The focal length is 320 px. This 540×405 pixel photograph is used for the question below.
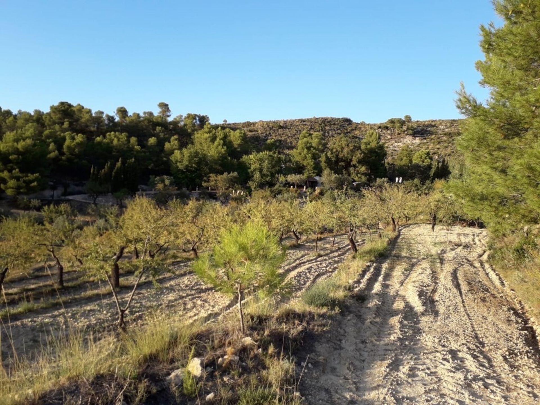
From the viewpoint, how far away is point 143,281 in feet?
51.9

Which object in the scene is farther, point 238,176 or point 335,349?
point 238,176

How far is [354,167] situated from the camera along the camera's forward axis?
53312 millimetres

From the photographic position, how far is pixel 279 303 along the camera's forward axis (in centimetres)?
1006

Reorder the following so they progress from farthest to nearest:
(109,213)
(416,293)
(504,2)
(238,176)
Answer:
(238,176), (109,213), (416,293), (504,2)

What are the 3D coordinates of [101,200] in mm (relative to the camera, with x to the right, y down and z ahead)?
(-20068, -251, 37750)

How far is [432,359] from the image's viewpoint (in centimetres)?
581

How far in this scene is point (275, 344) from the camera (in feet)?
17.7

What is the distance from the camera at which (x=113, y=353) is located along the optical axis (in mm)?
4578

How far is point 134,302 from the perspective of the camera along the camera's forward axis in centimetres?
1278

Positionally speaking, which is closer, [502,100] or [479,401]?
[479,401]

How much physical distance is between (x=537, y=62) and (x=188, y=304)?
12573 millimetres

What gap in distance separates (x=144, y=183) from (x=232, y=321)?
150 feet

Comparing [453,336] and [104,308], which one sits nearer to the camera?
[453,336]

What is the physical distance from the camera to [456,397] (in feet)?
15.1

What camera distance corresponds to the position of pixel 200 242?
22.5 m

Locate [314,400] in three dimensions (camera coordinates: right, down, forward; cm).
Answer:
(61, 267, 428)

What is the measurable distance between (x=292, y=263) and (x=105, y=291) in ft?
30.6

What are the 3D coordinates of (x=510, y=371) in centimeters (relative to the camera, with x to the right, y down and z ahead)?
(427, 300, 564)

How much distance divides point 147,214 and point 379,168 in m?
43.9

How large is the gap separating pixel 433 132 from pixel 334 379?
87.4 meters

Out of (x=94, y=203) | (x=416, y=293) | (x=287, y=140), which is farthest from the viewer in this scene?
(x=287, y=140)

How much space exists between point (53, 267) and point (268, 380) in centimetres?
2066
